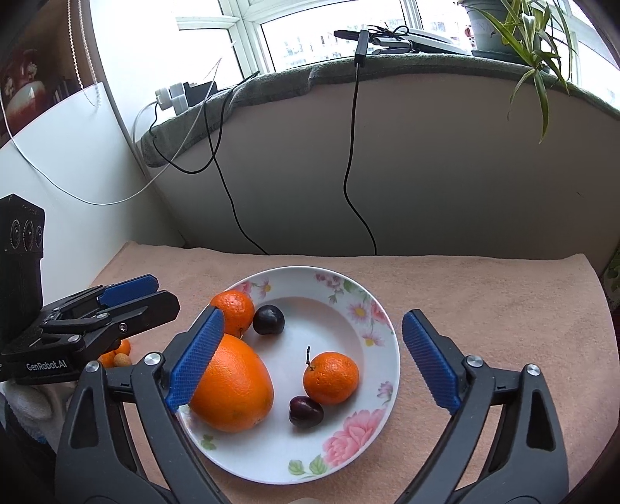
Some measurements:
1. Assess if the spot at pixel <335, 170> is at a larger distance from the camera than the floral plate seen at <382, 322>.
Yes.
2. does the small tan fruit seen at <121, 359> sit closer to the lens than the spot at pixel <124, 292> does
No.
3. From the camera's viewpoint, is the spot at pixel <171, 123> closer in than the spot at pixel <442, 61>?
No.
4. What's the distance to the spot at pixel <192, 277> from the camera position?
29 centimeters.
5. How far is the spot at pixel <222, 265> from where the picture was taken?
30 centimeters.
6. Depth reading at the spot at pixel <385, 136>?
28 centimeters.
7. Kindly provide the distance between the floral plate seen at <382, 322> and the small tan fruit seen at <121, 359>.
29 centimeters.
